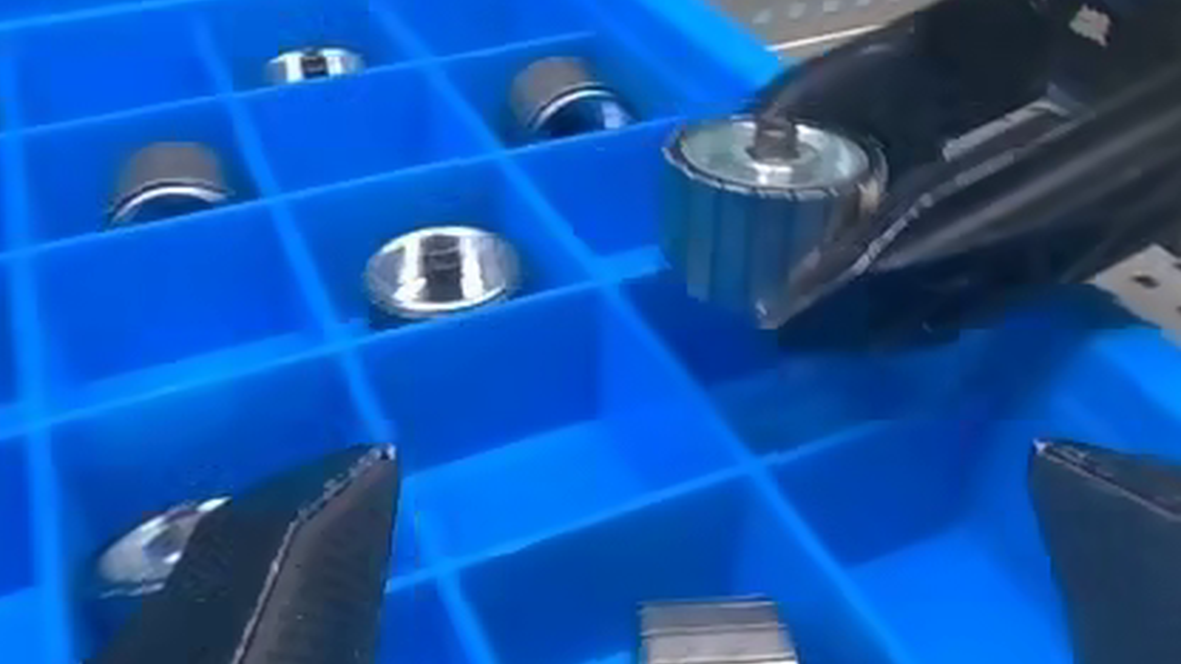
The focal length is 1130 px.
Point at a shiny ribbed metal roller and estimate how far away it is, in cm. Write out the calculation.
Position in the image: (762, 191)
Opposite edges: (661, 208), (851, 220)
Span in the image = √((851 − 661)² + (220 − 208)²) = 190 px
Actual span ≈ 3.1 cm
Depth = focal length × actual span ÷ span in the image = 1130 × 3.1 ÷ 190 = 18.4 cm
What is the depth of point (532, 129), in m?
0.289
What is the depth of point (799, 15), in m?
0.405
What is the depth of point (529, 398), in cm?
22.0
